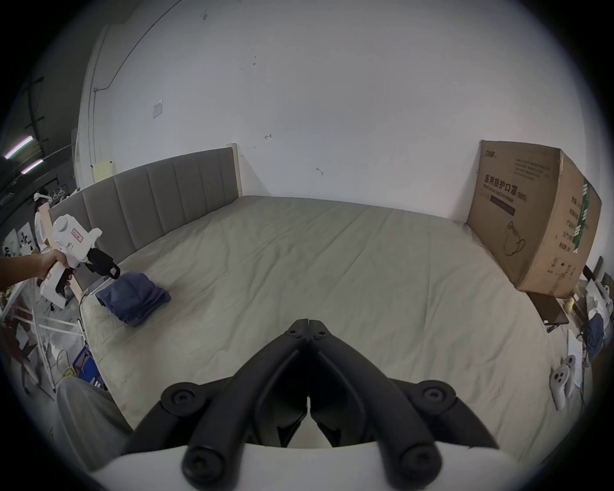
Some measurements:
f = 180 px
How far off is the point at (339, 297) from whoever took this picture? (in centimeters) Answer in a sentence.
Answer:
Its depth is about 38.8 centimeters.
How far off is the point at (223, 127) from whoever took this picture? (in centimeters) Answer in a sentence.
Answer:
Its depth is about 105.1 centimeters.
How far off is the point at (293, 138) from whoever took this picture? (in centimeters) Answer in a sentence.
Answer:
Its depth is about 96.4 centimeters.
